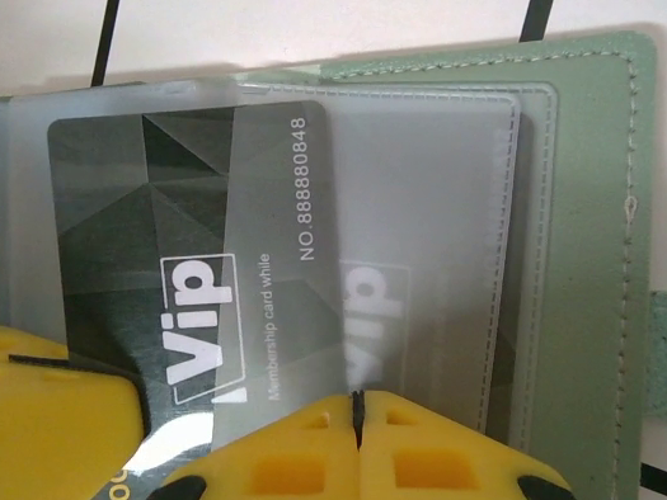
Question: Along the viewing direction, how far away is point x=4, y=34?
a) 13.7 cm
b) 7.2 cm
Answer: a)

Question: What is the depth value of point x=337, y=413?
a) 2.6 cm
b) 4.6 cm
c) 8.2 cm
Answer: c)

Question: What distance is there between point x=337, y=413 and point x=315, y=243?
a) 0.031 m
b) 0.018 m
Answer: a)

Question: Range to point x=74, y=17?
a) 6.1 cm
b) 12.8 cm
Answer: b)

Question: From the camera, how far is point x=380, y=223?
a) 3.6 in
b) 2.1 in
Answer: a)

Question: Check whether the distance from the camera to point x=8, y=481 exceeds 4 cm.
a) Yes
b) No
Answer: a)

